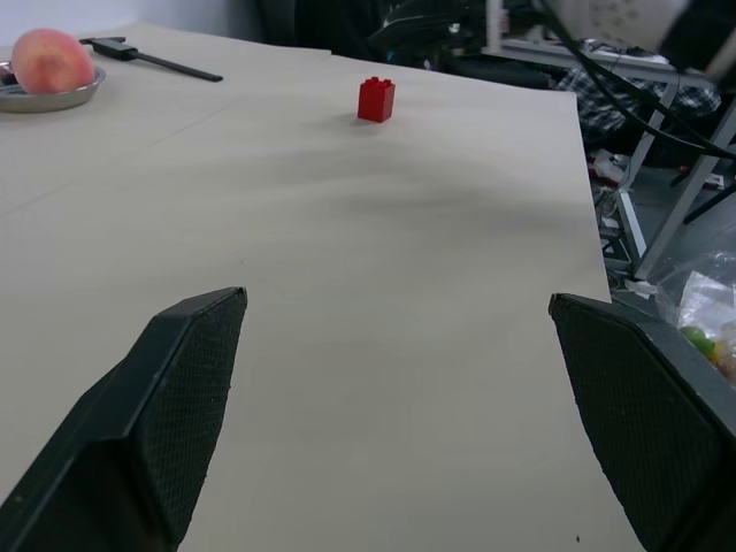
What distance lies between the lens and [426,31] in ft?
1.183

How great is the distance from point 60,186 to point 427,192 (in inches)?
11.18

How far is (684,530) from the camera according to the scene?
2.43 inches

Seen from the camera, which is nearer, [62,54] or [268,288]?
[268,288]

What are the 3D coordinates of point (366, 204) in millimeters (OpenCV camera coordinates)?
(-1, -57, 350)

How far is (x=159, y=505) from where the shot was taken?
62mm

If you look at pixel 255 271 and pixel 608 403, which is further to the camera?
pixel 255 271

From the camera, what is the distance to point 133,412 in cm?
5.8

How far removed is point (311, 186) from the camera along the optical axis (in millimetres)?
366

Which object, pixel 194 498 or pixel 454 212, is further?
pixel 454 212

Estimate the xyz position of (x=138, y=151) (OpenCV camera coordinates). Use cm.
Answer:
(-20.2, -11.2, 39.7)

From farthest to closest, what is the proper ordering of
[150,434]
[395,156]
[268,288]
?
1. [395,156]
2. [268,288]
3. [150,434]

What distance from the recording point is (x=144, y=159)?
15.17 inches

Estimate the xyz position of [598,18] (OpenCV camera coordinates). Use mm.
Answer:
(165, -186, 321)

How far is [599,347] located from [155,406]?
7.4 centimetres

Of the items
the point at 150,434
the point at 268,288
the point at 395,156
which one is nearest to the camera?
the point at 150,434

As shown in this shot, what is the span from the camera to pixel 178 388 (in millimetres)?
67

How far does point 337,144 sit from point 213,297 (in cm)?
37.6

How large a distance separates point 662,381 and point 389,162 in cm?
36.9

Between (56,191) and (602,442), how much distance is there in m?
0.386

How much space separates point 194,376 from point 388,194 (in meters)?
0.307

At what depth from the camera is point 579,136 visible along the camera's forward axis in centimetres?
52.7

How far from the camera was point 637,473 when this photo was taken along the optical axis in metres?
0.070
